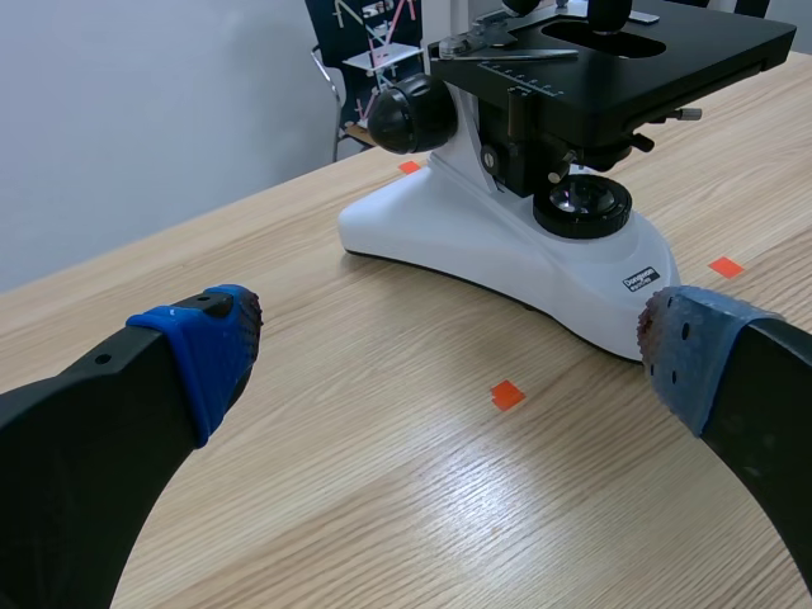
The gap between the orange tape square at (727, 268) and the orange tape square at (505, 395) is 7.7 inches.
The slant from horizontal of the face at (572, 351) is 0 deg.
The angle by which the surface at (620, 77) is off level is 2 deg.
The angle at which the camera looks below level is 43 deg.
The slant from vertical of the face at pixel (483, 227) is 64 deg.
